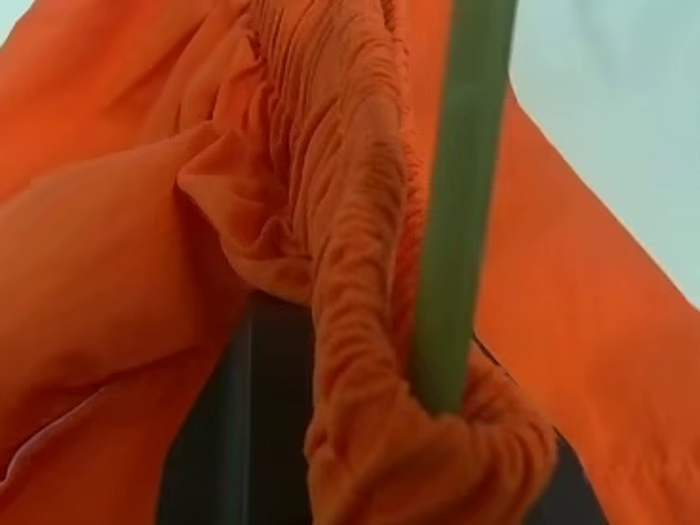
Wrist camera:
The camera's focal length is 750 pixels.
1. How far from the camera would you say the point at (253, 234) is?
around 0.083 m
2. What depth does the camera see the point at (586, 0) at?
around 0.291 m
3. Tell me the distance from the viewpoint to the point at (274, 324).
around 0.068 m
